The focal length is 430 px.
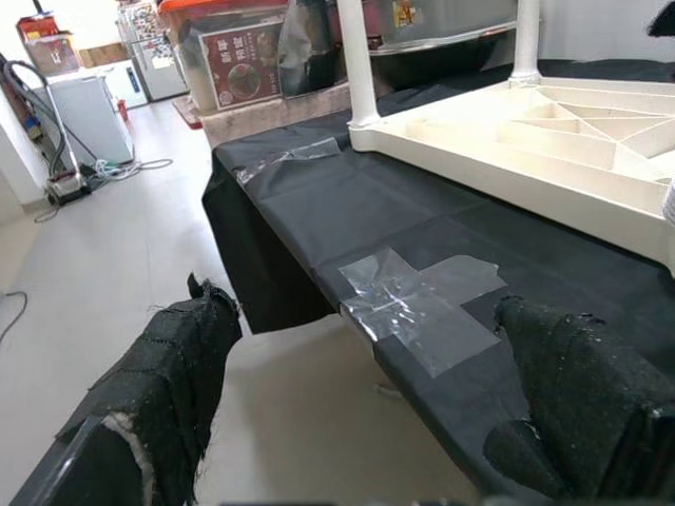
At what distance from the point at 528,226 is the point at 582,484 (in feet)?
1.22

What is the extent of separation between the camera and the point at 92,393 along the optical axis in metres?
0.07

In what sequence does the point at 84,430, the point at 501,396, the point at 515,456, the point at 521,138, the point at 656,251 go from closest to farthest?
the point at 84,430 < the point at 515,456 < the point at 501,396 < the point at 656,251 < the point at 521,138

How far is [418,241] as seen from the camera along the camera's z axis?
42.2 cm

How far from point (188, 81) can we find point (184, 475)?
131.7cm

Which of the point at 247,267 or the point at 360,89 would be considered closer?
the point at 360,89

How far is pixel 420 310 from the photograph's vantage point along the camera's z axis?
33.3 centimetres

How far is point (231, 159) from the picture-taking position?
0.78m

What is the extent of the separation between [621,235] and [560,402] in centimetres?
32.9

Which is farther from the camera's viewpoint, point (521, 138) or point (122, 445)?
point (521, 138)

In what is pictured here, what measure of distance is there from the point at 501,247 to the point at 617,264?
0.09 m

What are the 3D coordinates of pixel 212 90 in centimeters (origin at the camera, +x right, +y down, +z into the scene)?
(-36.0, -45.4, 119.9)

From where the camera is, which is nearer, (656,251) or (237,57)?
(656,251)

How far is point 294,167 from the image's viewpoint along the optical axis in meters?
0.68

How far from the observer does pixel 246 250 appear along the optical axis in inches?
40.69

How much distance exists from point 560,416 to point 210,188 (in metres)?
0.93

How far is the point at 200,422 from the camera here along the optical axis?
81 mm

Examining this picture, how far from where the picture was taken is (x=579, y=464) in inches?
2.89

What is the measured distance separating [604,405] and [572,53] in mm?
1169

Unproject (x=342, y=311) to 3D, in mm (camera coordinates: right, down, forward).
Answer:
(1, 50, 363)

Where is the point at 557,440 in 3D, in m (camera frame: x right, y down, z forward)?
(0.040, 0.035, 0.080)

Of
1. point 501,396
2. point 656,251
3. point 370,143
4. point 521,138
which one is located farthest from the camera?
point 370,143

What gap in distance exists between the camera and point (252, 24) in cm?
116.9
